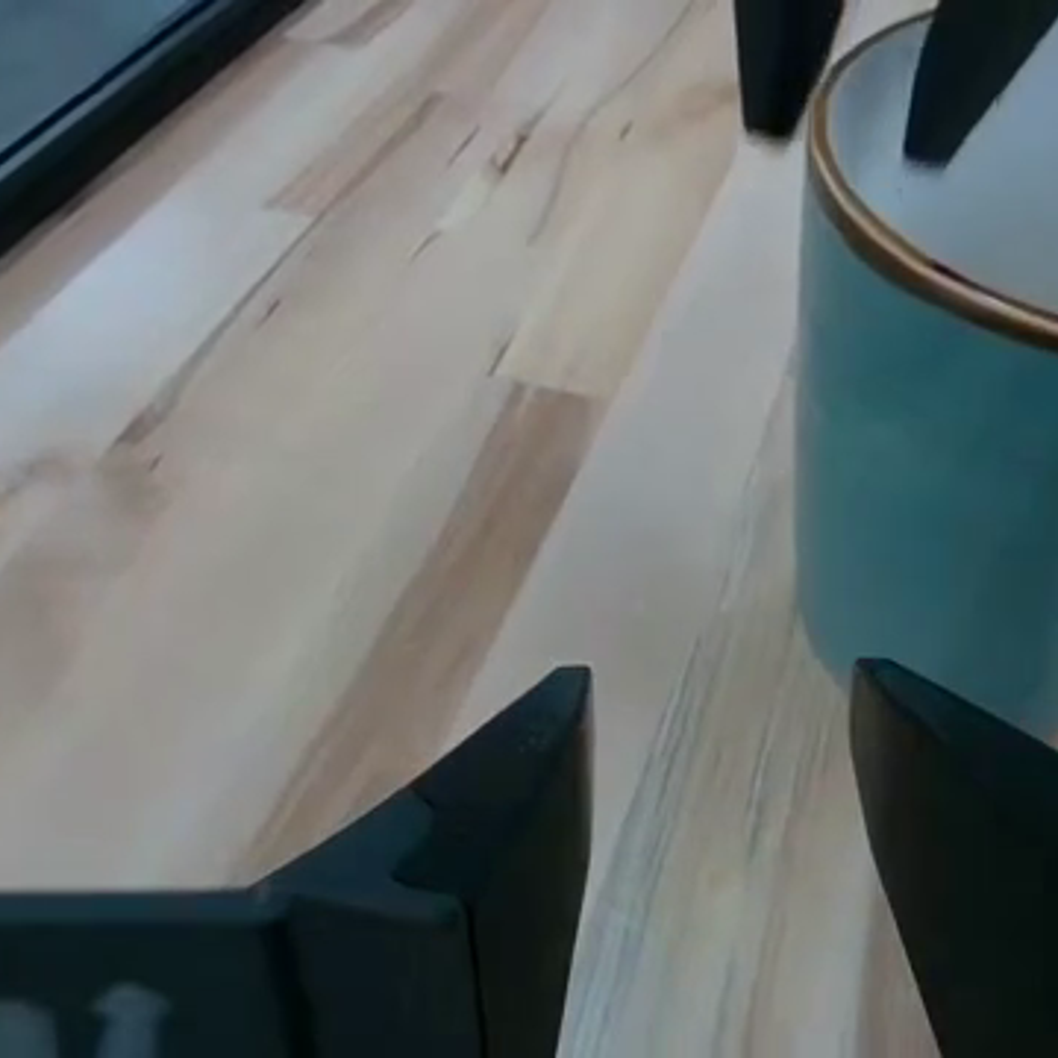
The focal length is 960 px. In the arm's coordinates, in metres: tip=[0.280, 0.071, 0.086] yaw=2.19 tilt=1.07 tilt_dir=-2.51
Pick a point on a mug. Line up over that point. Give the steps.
Mug: pixel (1003, 471)
Spot straight below the gripper: (695, 968)
Gap right in the picture ≈ 0.041 m
Gap up in the picture ≈ 0.036 m
Picture right, in the arm's axes = (cos(yaw), sin(yaw)) = (cos(2.19), sin(2.19)) = (-0.580, 0.814)
Picture up, in the arm's axes = (-sin(yaw), cos(yaw)) = (-0.814, -0.580)
Move = gap right × picture right + gap up × picture up = 0.041 × (-0.580, 0.814) + 0.036 × (-0.814, -0.580) = (-0.053, 0.012) m
New position = tip + move = (0.280, 0.071) + (-0.053, 0.012) = (0.227, 0.083) m
Distance to move = √((-0.053)² + 0.012²) = 0.054 m
Lined up before moving (within 0.02 m)? 0.054 ≥ 0.02, so no
